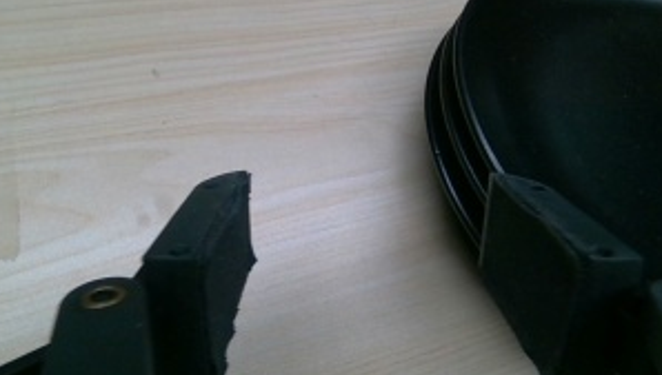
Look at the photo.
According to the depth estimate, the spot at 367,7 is 10.2 inches from the camera.
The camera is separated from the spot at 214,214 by 3.5 inches.
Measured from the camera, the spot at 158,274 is 2.9 inches away.
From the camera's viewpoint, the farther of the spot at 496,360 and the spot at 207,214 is the spot at 496,360.
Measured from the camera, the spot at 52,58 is 8.2 inches away.
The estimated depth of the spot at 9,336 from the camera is 5.8 inches.
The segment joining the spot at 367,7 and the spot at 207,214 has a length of 8.0 inches.
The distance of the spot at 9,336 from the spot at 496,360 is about 6.1 inches.
